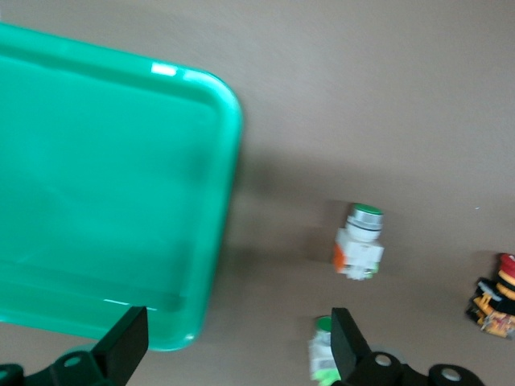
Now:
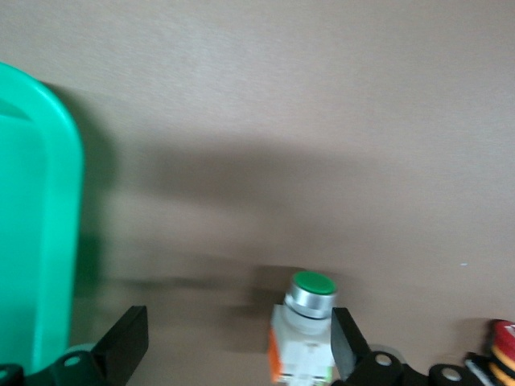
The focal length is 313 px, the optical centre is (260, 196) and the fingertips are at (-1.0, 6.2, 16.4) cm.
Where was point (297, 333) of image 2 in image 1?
[355, 238]
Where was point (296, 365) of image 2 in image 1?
[355, 258]
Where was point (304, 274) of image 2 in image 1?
[361, 205]
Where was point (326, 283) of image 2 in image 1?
[376, 209]
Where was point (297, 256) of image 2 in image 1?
[356, 196]
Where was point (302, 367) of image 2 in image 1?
[358, 259]
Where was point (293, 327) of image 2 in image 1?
[353, 237]
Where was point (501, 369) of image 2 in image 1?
[504, 286]
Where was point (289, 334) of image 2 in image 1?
[350, 239]
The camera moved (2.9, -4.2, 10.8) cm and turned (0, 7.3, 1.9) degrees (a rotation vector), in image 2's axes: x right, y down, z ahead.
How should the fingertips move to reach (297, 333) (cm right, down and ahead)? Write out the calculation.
In image 1: (355, 238)
Lens distortion: small
Without the rotation = (355, 238) rotated by (0, -7.3, -1.9) degrees = (314, 234)
Disparity in y = 234 - 333 = -99 px
Pixels from centre = 234 - 196 = 38 px
Depth = (focal length × move down - pixels from centre × move ahead) / disparity = (313 × (-4.2) - 38 × 10.8) / (-99) = (-1314.6 - 410.4) / (-99) = -1725 / (-99) = 17.4 cm
Right of the camera = (x - centre x) × depth / focal length = (297 - 260) × 17.4 / 313 = 2.1 cm
Down from the camera = (y - centre y) × depth / focal length = (333 - 196) × 17.4 / 313 = 7.6 cm
Offset = (right, down, depth) - fingertips = (2.1, 7.6, 17.4) - (-1.0, 6.2, 16.4) = (3.1, 1.4, 1.0) cm
Would the fingertips close on that exact spot? maybe
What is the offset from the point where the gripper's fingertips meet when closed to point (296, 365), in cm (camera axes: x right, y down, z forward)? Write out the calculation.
In image 1: (355, 258)
Lens distortion: small
Without the rotation = (355, 258) rotated by (0, -7.3, -1.9) degrees = (315, 254)
Disparity in y = 254 - 365 = -111 px
Pixels from centre = 254 - 196 = 58 px
Depth = (focal length × move down - pixels from centre × move ahead) / disparity = (313 × (-4.2) - 58 × 10.8) / (-111) = (-1314.6 - 626.4) / (-111) = -1941 / (-111) = 17.5 cm
Right of the camera = (x - centre x) × depth / focal length = (296 - 260) × 17.5 / 313 = 2.0 cm
Down from the camera = (y - centre y) × depth / focal length = (365 - 196) × 17.5 / 313 = 9.4 cm
Offset = (right, down, depth) - fingertips = (2.0, 9.4, 17.5) - (-1.0, 6.2, 16.4) = (3.0, 3.2, 1.1) cm
Would the fingertips close on that exact spot? no
